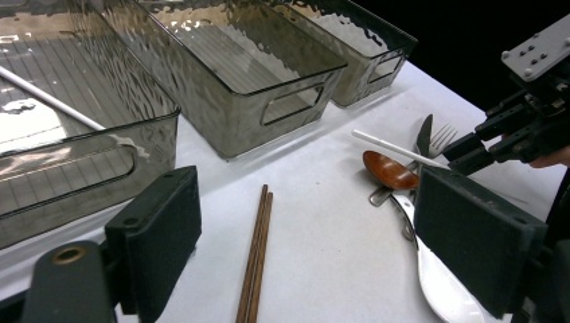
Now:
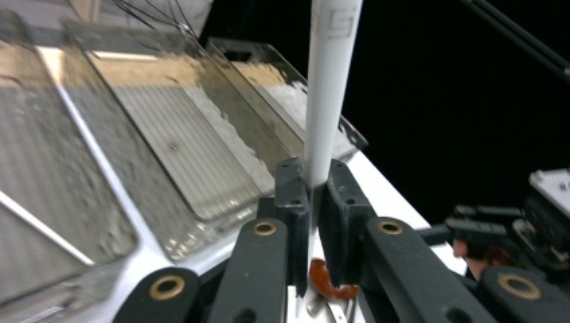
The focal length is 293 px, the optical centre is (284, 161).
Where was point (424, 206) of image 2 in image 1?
hidden
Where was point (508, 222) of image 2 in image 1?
moved
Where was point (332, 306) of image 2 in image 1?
[397, 195]
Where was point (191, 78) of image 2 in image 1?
[222, 13]
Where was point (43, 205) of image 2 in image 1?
[107, 119]
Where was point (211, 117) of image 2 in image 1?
[247, 45]
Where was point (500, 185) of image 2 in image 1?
out of view
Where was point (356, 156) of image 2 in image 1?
[410, 70]
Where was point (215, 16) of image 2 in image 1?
out of view
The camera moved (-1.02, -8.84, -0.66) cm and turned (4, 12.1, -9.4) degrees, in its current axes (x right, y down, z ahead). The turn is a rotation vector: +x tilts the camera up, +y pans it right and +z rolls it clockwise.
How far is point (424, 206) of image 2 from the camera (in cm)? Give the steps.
In image 1: hidden, so can't triangulate
Depth by eye ≈ 115.4 cm
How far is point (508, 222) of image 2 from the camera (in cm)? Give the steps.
In image 1: it moved, so can't triangulate
Depth by eye ≈ 26.9 cm
